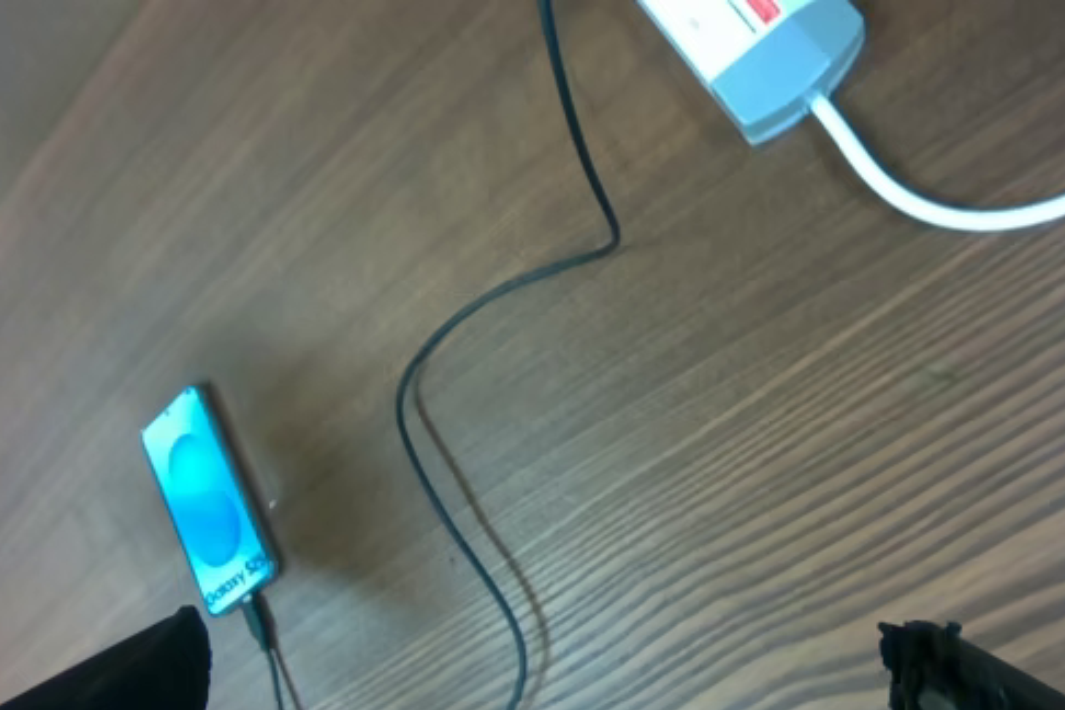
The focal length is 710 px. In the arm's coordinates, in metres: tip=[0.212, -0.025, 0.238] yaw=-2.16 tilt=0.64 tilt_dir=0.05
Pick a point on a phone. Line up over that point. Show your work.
Phone: pixel (215, 513)
Spot straight below the gripper: (776, 506)
Offset right in the picture ≈ -0.354 m
Offset up in the picture ≈ -0.020 m
Picture right, in the arm's axes = (cos(yaw), sin(yaw)) = (cos(-2.16), sin(-2.16)) = (-0.556, -0.831)
Picture up, in the arm's axes = (-sin(yaw), cos(yaw)) = (0.831, -0.556)
Move = offset right · picture right + offset up · picture up = -0.354 · (-0.556, -0.831) + (-0.020) · (0.831, -0.556) = (0.180, 0.305) m
Goal = tip + move = (0.212, -0.025) + (0.180, 0.305) = (0.392, 0.280) m
Distance to move = √(0.180² + 0.305²) = 0.354 m
Lined up before moving (within 0.02 m)? 0.354 ≥ 0.02, so no
